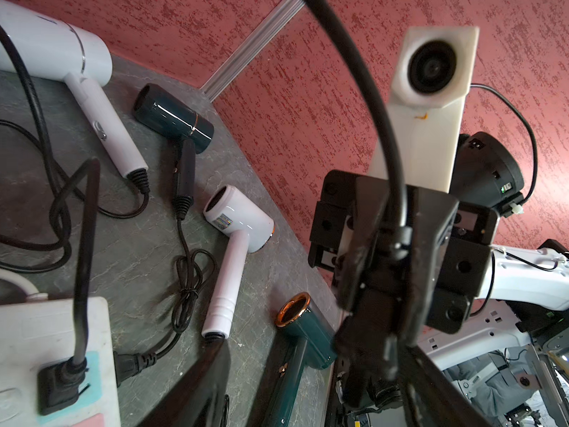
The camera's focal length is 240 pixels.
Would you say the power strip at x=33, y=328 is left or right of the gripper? Left.
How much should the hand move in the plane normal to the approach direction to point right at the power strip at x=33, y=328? 20.0 centimetres left and 5.9 centimetres down.
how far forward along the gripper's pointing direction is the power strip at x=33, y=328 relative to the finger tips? ~5.6 centimetres.
